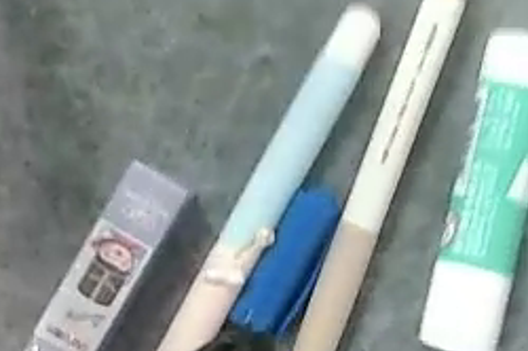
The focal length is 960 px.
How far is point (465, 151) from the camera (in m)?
0.240
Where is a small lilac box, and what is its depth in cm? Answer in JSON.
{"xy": [106, 271], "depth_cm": 23.6}
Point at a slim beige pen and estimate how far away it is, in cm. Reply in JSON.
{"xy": [387, 155], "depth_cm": 24.0}
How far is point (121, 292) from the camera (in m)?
0.236
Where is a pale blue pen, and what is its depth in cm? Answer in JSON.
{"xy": [303, 121], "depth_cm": 24.0}
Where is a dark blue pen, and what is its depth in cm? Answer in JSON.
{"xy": [288, 263], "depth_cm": 24.0}
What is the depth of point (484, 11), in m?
0.249
